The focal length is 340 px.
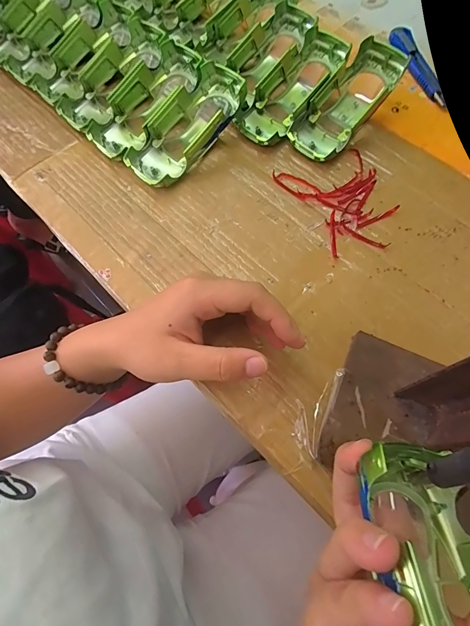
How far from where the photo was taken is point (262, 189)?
12.78 inches

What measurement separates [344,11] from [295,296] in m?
0.405

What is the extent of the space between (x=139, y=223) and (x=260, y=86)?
18.7cm

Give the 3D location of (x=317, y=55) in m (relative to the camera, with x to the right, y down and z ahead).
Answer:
(0.087, -0.271, 0.360)

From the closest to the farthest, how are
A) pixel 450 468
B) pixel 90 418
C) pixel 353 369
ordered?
1. pixel 450 468
2. pixel 353 369
3. pixel 90 418

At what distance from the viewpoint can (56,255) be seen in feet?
3.291

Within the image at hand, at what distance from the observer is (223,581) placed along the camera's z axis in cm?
36.6

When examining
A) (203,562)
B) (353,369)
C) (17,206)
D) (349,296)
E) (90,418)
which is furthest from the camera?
(17,206)

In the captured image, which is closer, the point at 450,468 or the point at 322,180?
the point at 450,468

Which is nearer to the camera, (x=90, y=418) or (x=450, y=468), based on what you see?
(x=450, y=468)

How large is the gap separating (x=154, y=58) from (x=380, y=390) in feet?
1.310

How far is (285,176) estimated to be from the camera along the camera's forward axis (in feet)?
1.079

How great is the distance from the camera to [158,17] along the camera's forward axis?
42.7cm

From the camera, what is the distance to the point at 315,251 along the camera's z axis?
29.9 centimetres

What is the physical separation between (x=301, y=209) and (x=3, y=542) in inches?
12.24

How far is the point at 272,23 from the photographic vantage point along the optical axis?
36.9 cm

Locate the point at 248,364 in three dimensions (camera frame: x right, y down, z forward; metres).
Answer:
(0.008, 0.029, 0.197)

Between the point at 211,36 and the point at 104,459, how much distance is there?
499 millimetres

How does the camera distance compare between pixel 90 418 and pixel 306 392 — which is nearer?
pixel 306 392

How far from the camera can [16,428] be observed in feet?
0.969

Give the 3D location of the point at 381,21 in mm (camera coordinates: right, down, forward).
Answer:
(184, -366, 430)

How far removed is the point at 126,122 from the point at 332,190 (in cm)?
22.4

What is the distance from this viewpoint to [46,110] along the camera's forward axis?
1.223 ft
